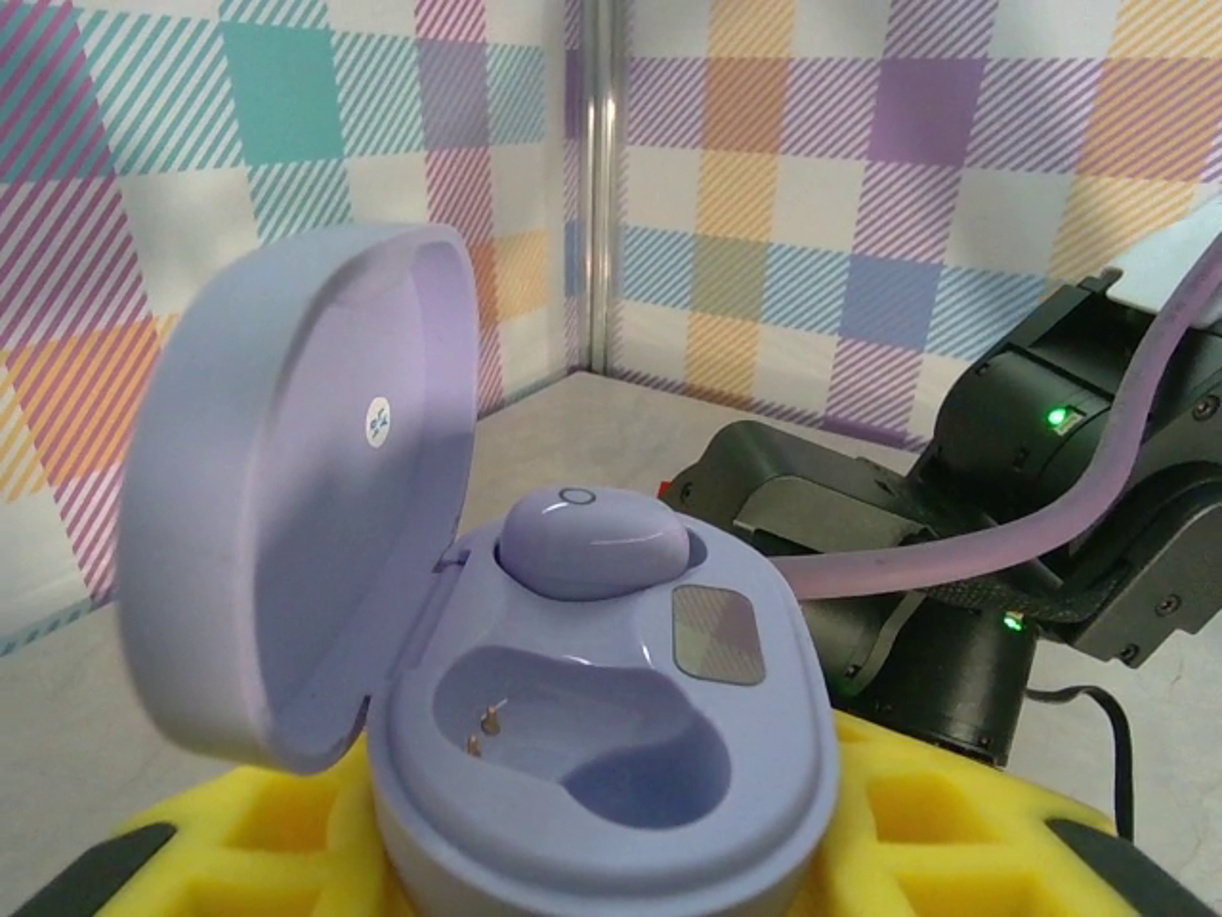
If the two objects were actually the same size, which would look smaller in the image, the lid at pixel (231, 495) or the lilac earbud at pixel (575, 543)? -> the lilac earbud
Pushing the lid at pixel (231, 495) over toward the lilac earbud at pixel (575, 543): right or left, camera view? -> right
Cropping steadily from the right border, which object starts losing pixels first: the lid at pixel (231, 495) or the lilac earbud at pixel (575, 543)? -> the lilac earbud
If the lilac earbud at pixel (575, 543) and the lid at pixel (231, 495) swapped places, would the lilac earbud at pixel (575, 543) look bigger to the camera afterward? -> yes
